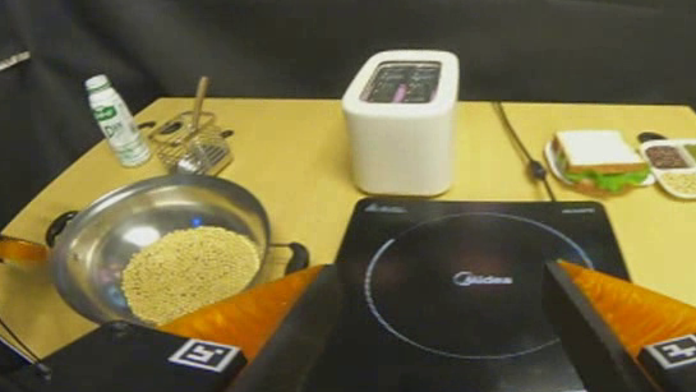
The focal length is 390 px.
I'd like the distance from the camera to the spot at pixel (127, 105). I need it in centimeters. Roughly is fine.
91 cm.
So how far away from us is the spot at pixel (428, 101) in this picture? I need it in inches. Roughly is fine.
16 in.
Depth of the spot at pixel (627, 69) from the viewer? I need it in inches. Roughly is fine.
26 in.
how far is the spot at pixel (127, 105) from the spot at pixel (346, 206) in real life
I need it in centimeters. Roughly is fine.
81 cm.
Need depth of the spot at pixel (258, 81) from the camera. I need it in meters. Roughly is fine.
0.93 m.
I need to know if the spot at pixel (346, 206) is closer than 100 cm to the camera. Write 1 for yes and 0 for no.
1
